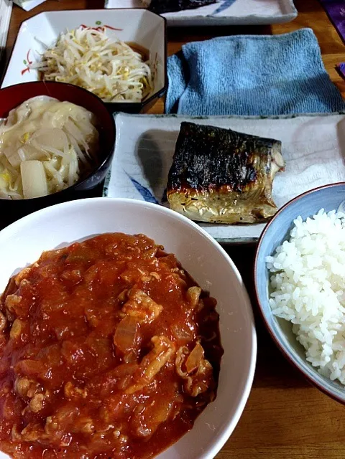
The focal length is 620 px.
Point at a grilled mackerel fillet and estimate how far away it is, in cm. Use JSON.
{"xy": [223, 175], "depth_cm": 58.1}
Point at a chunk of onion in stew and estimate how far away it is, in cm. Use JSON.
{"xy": [126, 334], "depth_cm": 42.8}
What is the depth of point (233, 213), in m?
0.573
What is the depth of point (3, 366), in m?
0.443
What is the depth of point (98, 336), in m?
0.429
